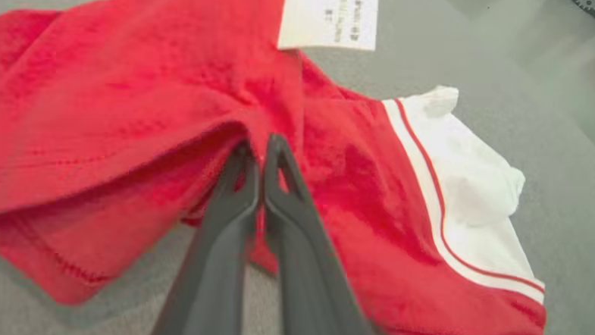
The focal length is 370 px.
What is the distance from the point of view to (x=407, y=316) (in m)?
0.182

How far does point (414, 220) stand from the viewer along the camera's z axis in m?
0.212

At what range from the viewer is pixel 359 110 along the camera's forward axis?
0.697ft

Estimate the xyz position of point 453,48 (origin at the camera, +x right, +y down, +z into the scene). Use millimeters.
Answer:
(180, -139, 442)

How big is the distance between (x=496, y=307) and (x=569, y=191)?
23.5 centimetres

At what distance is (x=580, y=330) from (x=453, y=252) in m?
0.147

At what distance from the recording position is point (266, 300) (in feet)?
0.594

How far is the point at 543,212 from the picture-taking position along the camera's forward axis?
0.339 metres

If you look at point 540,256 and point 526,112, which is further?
point 526,112

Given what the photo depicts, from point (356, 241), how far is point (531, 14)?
2.597 metres

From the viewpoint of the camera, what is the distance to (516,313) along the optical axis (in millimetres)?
217

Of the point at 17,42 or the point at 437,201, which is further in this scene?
the point at 437,201

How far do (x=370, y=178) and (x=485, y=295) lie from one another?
0.285 feet

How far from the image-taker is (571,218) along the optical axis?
0.357 meters

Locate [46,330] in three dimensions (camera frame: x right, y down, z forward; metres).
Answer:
(-0.095, 0.063, 0.135)

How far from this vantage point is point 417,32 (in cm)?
42.3

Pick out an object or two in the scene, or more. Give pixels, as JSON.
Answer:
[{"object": "garment", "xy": [121, 92]}, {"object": "label", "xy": [328, 17]}]

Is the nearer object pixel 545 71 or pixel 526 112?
pixel 526 112
